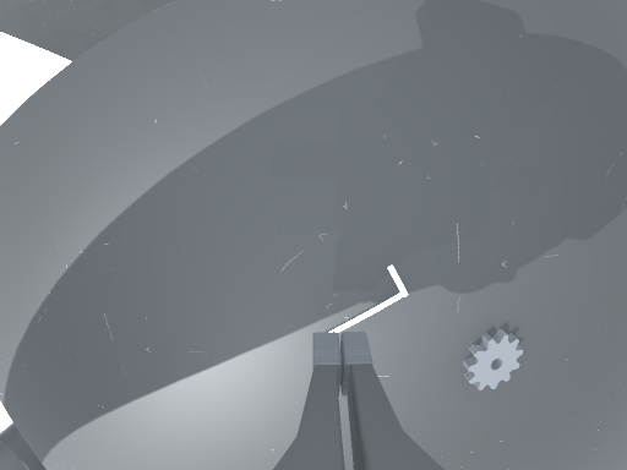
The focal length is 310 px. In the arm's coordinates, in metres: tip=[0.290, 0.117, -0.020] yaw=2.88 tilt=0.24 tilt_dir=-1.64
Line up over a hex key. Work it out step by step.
Hex key: at (380, 306)
Where the gripper would land: (336, 315)
Offset right in the image ≈ 0.021 m
Offset up in the image ≈ 0.006 m
Image right, in the arm's axes = (cos(yaw), sin(yaw)) = (cos(2.88), sin(2.88)) = (-0.966, 0.259)
Image up, in the arm's axes = (-sin(yaw), cos(yaw)) = (-0.259, -0.966)
Move = offset right × image right + offset up × image up = 0.021 × (-0.966, 0.259) + 0.006 × (-0.259, -0.966) = (-0.022, 0.000) m
Target = tip + move = (0.290, 0.117) + (-0.022, 0.000) = (0.268, 0.117) m
Distance to move = √((-0.022)² + 0.000²) = 0.022 m
Lined up to begin with (within 0.02 m)? 0.022 ≥ 0.02, so no
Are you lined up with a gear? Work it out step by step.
Gear: at (489, 353)
Where the gripper would land: (336, 315)
Offset right in the image ≈ 0.086 m
Offset up in the image ≈ -0.024 m
Image right, in the arm's axes = (cos(yaw), sin(yaw)) = (cos(2.88), sin(2.88)) = (-0.966, 0.259)
Image up, in the arm's axes = (-sin(yaw), cos(yaw)) = (-0.259, -0.966)
Move = offset right × image right + offset up × image up = 0.086 × (-0.966, 0.259) + (-0.024) × (-0.259, -0.966) = (-0.077, 0.045) m
Target = tip + move = (0.290, 0.117) + (-0.077, 0.045) = (0.213, 0.162) m
Distance to move = √((-0.077)² + 0.045²) = 0.089 m
Lined up (within 0.02 m)? 0.089 ≥ 0.02, so no
